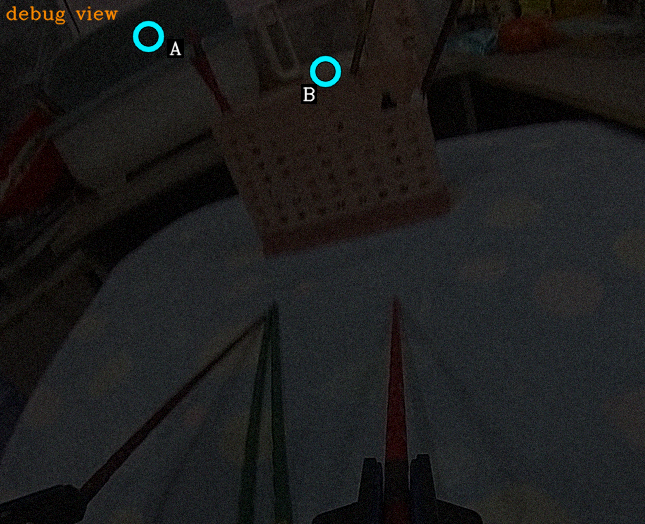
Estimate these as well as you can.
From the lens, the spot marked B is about 82 centimeters away.
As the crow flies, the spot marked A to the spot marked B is 40 centimeters.
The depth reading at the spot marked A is 86 centimeters.
